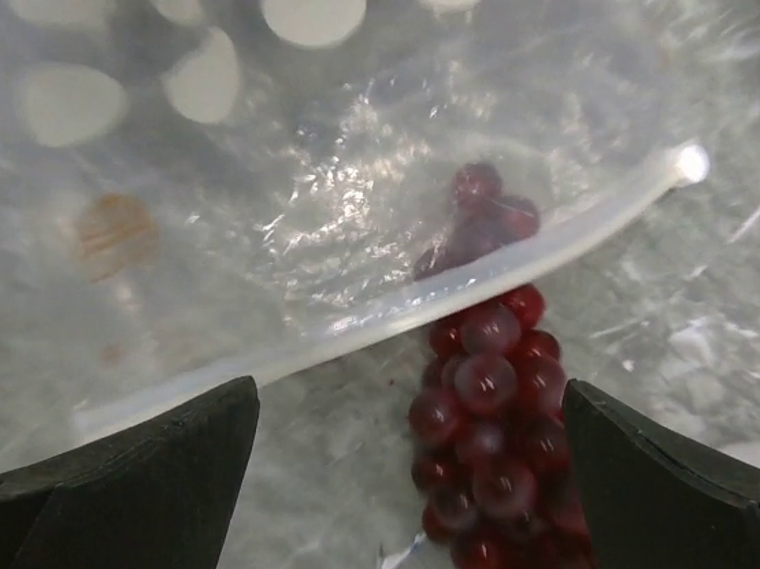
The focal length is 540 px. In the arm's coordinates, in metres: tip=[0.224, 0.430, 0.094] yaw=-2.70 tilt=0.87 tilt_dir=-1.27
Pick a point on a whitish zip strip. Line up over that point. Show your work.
Whitish zip strip: at (390, 322)
Spot straight below the gripper: (385, 366)
Error right in the picture ≈ 0.002 m
Error up in the picture ≈ 0.019 m
Picture right, in the arm's axes = (cos(yaw), sin(yaw)) = (cos(-2.70), sin(-2.70)) = (-0.904, -0.427)
Picture up, in the arm's axes = (-sin(yaw), cos(yaw)) = (0.427, -0.904)
Move = error right × picture right + error up × picture up = 0.002 × (-0.904, -0.427) + 0.019 × (0.427, -0.904) = (0.006, -0.018) m
New position = tip + move = (0.224, 0.430) + (0.006, -0.018) = (0.230, 0.412) m
Length of the move = √(0.006² + (-0.018)²) = 0.019 m
Lined up before moving (within 0.02 m)? 0.019 < 0.02, so yes
